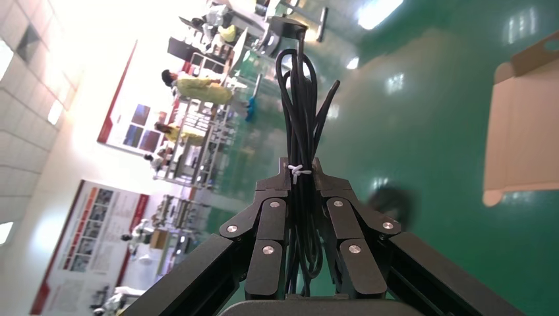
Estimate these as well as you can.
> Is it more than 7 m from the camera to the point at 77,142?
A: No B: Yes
A
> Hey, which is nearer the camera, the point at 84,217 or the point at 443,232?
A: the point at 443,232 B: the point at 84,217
A
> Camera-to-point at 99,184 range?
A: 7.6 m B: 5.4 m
B
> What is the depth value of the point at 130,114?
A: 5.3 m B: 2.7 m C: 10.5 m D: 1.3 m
A
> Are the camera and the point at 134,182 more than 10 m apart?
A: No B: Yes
A
